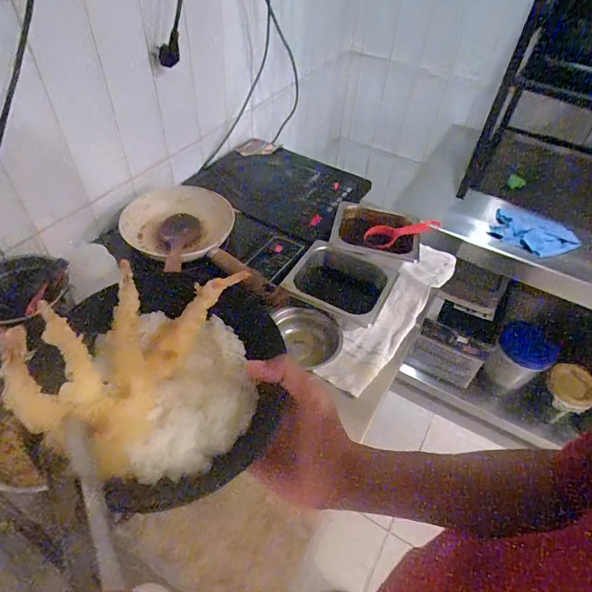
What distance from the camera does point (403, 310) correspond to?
0.773 m

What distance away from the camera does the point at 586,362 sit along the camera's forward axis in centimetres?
122.3

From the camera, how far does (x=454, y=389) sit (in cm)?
137.8

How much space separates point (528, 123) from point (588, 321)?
0.590 metres

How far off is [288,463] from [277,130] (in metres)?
1.216

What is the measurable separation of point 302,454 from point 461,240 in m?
0.791

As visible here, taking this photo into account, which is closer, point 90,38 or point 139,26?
point 90,38

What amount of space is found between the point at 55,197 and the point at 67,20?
249 mm

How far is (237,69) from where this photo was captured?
94.5cm

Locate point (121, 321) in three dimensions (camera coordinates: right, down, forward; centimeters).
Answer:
(-13.9, 2.1, 32.5)

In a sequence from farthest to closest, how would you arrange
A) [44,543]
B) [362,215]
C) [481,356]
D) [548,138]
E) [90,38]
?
[481,356] → [548,138] → [362,215] → [90,38] → [44,543]

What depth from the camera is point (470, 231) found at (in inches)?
37.94

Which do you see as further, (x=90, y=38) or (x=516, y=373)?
(x=516, y=373)

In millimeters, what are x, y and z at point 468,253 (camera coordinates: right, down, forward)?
(401, -99, 948)

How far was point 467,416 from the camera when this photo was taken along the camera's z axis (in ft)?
4.660

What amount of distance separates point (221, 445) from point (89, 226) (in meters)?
0.577

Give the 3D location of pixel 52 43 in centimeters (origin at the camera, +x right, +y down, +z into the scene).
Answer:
(-33.4, -34.6, 55.8)

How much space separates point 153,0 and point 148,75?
0.118m

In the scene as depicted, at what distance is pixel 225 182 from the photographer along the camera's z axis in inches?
39.53

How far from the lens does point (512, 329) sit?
1.247 metres

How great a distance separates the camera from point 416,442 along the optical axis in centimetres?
157.0

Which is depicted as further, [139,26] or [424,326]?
[424,326]

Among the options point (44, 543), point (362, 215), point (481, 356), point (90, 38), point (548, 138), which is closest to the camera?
point (44, 543)
